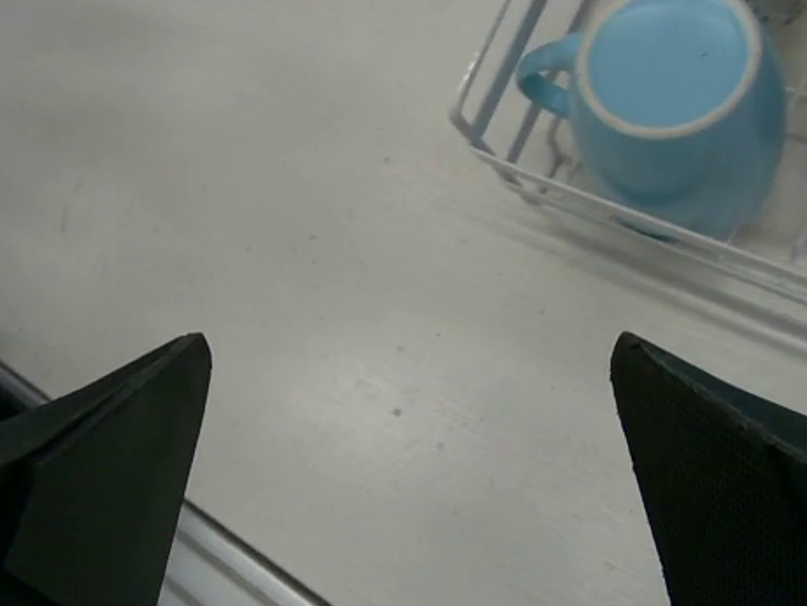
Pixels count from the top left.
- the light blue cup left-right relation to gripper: right
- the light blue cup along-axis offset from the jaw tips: 93 mm
